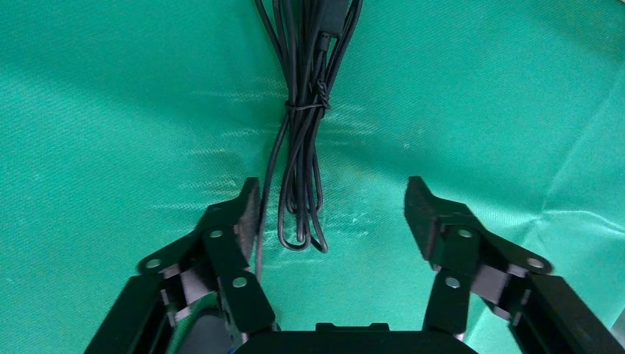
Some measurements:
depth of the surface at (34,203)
Depth: 148 mm.
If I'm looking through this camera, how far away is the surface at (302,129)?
160 mm, roughly.
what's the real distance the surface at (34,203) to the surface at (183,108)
It's about 82 mm.
